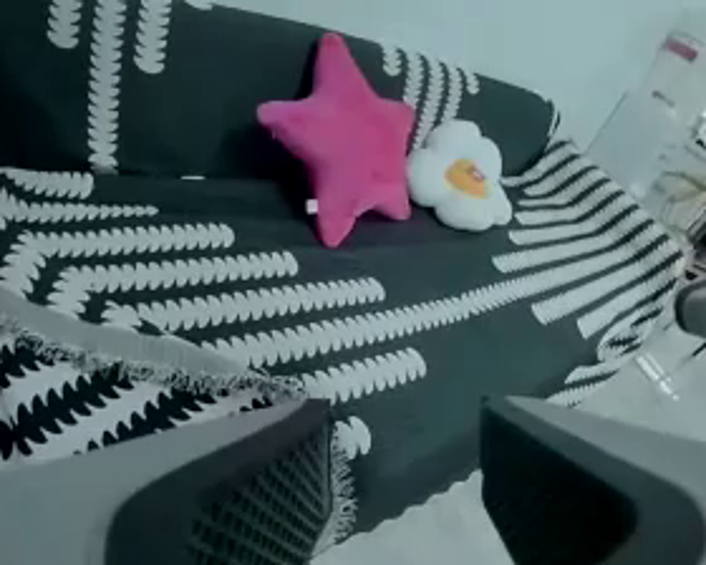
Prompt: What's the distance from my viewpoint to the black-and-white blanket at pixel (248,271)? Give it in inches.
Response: Approx. 21.8 inches.

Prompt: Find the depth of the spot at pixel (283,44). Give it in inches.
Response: Approx. 23.3 inches.

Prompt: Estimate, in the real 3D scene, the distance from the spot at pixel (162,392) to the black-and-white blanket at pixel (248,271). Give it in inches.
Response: Approx. 8.2 inches.

